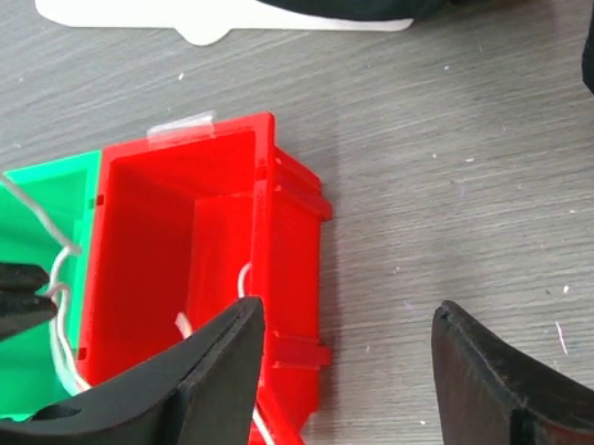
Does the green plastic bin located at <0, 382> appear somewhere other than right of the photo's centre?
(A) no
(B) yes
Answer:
(B) yes
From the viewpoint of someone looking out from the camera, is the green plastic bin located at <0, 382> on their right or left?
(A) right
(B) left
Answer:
(B) left
